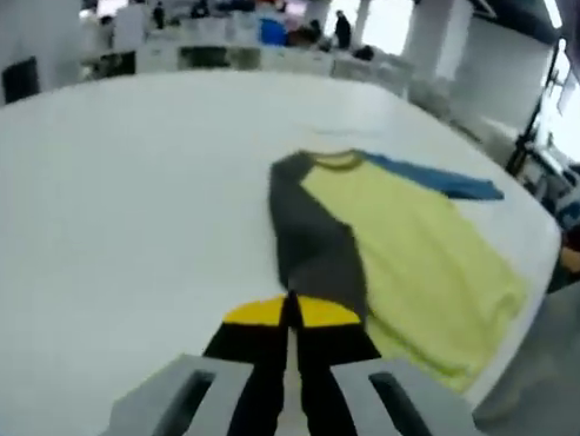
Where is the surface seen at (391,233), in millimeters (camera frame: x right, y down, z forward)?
(141, 24, 329)

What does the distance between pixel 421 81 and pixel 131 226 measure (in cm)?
380.6

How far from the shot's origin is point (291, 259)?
263 millimetres

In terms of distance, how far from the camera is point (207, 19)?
159.2cm

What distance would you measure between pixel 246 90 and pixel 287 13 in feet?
16.138

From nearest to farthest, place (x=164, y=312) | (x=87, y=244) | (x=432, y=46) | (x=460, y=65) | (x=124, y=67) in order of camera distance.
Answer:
(x=164, y=312) < (x=87, y=244) < (x=124, y=67) < (x=432, y=46) < (x=460, y=65)

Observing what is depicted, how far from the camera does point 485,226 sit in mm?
388

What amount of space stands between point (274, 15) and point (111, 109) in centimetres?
618.7

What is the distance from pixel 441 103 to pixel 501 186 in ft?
9.946

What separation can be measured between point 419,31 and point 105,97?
4.856 m

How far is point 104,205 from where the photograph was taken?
0.886 ft

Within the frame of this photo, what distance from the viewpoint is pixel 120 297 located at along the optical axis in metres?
0.195

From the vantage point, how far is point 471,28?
284.0cm

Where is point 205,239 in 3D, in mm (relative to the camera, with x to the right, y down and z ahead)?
(-95, 26, 271)

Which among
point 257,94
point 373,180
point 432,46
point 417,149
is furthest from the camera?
point 432,46

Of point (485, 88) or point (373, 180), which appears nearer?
point (373, 180)

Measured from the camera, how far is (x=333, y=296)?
0.238 meters

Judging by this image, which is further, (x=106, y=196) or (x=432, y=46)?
(x=432, y=46)

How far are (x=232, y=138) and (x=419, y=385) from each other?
0.469 meters

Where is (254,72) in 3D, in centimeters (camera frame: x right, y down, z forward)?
(-14.8, -59.9, 90.7)

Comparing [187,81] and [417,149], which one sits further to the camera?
[187,81]

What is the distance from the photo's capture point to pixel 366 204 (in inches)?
14.48

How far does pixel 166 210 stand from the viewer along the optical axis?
0.291 metres
